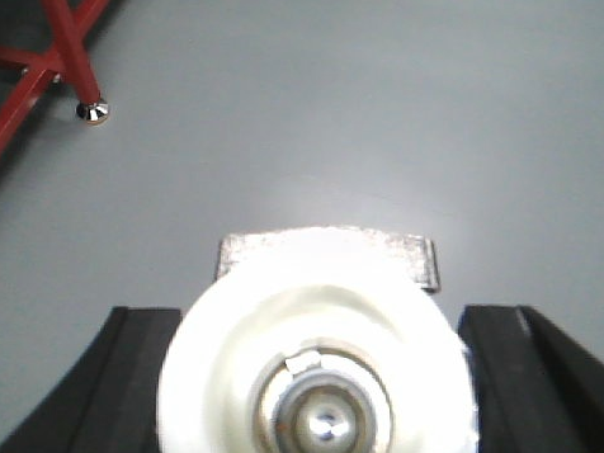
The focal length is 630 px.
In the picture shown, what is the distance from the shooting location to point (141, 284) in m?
1.328

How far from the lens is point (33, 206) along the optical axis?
144.4 centimetres

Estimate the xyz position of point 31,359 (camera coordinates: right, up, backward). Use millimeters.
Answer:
(-519, -254, -1253)

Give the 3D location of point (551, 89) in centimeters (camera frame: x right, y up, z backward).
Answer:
(64.5, 35.5, -159.2)

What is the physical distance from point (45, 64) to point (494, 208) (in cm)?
113.9

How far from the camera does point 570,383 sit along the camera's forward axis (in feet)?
0.345

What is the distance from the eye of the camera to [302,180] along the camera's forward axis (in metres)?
1.458

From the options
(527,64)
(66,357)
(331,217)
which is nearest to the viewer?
(66,357)

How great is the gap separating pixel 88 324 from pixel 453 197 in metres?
0.825

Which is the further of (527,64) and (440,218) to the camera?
(527,64)

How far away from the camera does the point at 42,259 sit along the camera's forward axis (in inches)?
53.97

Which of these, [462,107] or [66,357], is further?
[462,107]

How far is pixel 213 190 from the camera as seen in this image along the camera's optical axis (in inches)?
57.09

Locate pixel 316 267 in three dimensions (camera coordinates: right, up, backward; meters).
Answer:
(0.003, -0.008, -0.130)

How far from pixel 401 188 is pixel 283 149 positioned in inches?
11.81

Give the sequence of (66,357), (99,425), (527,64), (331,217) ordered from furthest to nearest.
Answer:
(527,64)
(331,217)
(66,357)
(99,425)

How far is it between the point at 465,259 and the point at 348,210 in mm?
276

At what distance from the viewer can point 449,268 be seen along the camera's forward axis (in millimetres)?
1328

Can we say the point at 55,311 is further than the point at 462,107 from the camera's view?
No

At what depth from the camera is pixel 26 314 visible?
4.275 feet

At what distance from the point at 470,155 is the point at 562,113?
28.2 cm

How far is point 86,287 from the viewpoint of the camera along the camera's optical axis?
1.334 m

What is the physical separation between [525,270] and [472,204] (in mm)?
188
